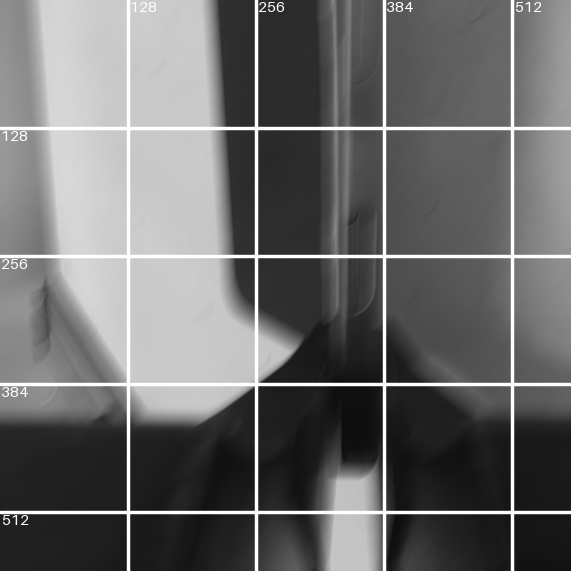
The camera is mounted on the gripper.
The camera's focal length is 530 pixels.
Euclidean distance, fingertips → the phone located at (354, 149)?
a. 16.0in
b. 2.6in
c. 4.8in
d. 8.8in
b
